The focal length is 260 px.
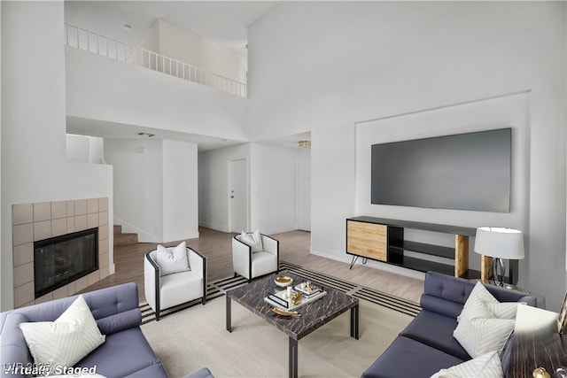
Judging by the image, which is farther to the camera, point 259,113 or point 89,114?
point 259,113

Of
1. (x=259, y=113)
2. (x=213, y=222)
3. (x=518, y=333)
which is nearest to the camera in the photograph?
(x=518, y=333)

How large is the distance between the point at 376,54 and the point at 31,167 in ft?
15.7

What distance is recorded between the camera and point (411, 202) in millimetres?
3891

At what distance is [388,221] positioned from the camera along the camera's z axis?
3.95m

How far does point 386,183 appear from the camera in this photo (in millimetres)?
4141

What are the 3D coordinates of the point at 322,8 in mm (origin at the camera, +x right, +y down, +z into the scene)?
(731, -3353, 4844)

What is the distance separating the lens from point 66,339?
1.45 metres

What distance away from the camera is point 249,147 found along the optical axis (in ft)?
21.2

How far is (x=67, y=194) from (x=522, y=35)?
563 centimetres

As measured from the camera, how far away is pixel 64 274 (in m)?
3.21

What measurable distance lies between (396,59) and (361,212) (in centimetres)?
247

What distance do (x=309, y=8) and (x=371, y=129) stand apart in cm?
279

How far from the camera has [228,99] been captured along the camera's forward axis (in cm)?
591

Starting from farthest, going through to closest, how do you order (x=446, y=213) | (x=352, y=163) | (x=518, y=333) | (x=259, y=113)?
(x=259, y=113), (x=352, y=163), (x=446, y=213), (x=518, y=333)

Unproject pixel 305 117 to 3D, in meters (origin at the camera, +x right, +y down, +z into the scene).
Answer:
(0.43, -1.44, 5.22)

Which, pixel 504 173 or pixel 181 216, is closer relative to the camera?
pixel 504 173

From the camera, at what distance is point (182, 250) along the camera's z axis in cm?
314

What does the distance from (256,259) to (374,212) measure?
2.13 metres

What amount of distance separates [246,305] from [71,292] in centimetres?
256

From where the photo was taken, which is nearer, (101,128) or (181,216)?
(101,128)

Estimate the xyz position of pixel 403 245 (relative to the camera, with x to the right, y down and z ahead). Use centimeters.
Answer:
(174, 82, 379)

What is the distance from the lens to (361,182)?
454cm
